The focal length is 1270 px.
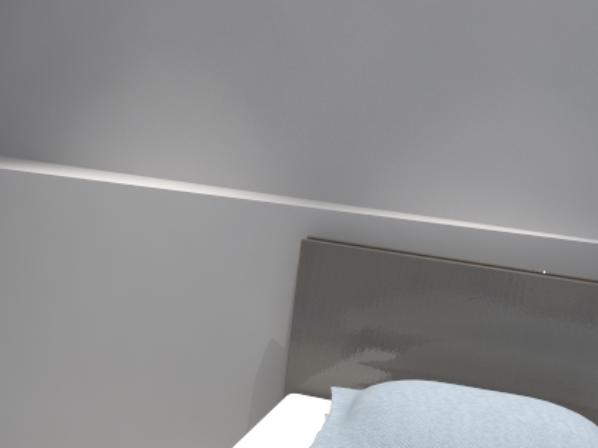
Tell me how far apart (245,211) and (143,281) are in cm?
36

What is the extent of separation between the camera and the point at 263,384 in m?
3.57

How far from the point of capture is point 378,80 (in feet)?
11.6

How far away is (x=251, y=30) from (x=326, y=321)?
0.85m

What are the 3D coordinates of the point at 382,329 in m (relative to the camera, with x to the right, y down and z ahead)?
(0.21, 0.27, 3.38)

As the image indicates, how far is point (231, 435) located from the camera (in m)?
3.60

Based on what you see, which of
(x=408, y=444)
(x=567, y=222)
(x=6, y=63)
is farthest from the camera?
(x=6, y=63)

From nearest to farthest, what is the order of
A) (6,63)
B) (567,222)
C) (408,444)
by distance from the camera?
1. (408,444)
2. (567,222)
3. (6,63)

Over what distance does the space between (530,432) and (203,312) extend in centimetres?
105

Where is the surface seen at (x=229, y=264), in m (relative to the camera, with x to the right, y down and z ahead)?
(-0.19, 0.11, 3.53)

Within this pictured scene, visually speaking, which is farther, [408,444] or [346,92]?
[346,92]

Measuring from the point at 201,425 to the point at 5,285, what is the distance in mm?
693

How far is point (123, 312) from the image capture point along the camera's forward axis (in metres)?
3.60

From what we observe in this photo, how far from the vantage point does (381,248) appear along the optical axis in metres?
3.42

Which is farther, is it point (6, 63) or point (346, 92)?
point (6, 63)

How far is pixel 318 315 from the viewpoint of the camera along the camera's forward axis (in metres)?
3.42

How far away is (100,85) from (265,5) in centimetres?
56

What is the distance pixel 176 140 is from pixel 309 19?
20.8 inches

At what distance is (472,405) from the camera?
116 inches

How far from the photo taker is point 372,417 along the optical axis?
9.58ft

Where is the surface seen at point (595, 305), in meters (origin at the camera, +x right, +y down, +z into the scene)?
(0.72, 0.20, 3.24)

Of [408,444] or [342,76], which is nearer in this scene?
[408,444]

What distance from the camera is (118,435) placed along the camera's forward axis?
3653 mm
